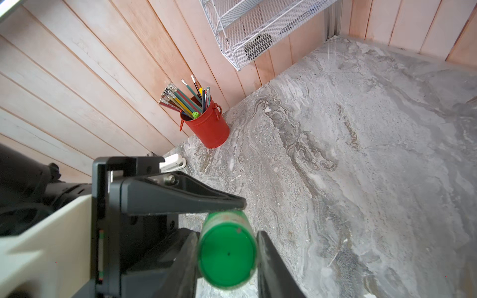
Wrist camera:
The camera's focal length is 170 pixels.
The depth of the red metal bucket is 17 in.
